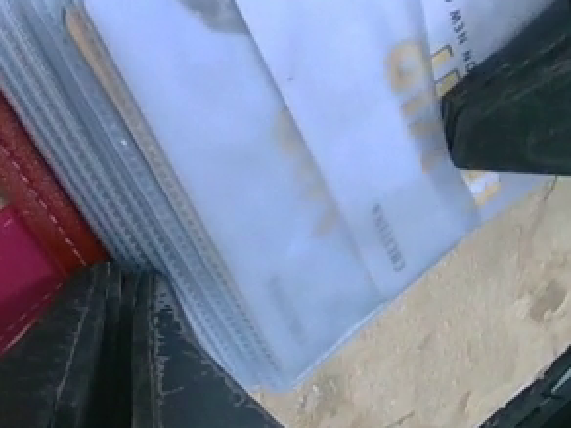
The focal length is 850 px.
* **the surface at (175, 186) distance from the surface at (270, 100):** 0.8 in.
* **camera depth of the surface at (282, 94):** 5.2 in.
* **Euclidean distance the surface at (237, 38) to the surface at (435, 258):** 2.7 in.
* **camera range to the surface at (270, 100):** 5.2 in.
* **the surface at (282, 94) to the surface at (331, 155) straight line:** 0.6 in.
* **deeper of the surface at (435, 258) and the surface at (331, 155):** The surface at (435, 258).
